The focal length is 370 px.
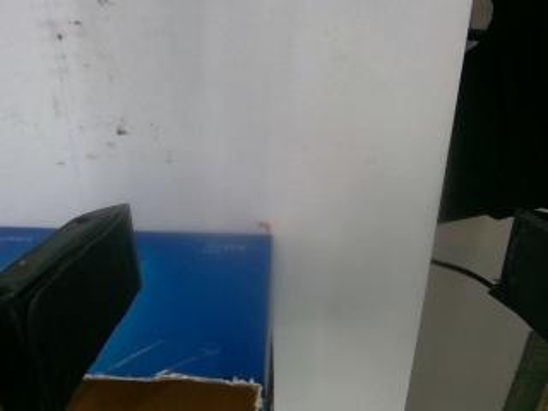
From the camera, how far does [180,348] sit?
0.601 feet

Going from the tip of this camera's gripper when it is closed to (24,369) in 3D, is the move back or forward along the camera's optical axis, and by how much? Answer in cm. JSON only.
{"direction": "back", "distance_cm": 5.1}

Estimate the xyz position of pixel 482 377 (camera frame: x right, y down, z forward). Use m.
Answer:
(0.682, 0.564, 1.195)

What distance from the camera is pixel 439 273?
106.2 centimetres

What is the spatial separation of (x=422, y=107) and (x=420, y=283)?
15.5 cm

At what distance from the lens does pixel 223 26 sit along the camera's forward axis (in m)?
0.265

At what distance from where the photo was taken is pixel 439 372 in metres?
1.187

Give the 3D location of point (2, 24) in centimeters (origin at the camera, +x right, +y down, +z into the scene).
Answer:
(-19.2, -12.8, 26.5)

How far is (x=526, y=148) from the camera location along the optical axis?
15.40 inches

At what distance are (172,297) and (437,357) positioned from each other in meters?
1.186

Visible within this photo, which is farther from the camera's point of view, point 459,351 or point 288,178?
point 459,351

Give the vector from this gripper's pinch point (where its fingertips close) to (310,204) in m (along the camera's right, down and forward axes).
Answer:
(0.019, -0.008, 0.194)

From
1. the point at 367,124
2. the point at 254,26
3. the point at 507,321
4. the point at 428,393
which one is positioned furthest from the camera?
the point at 428,393

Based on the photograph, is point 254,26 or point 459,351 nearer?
point 254,26

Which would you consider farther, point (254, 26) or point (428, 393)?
point (428, 393)

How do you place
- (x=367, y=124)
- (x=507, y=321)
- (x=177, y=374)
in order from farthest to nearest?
1. (x=507, y=321)
2. (x=367, y=124)
3. (x=177, y=374)

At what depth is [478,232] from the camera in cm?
102.4

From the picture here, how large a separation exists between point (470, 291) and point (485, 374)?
33.3 centimetres

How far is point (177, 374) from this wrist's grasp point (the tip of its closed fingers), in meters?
0.103

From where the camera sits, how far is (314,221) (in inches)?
12.32

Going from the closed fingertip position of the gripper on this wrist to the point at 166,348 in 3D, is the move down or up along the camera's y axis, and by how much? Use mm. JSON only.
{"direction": "down", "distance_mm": 63}

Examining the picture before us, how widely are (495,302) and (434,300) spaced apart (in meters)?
0.190

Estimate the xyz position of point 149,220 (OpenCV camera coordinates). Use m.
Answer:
(-0.104, 0.012, 0.313)

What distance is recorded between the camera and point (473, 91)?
40.2 centimetres

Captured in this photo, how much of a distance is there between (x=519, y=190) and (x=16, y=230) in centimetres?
51.0

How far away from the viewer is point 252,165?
0.297m

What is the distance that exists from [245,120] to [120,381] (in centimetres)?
19.3
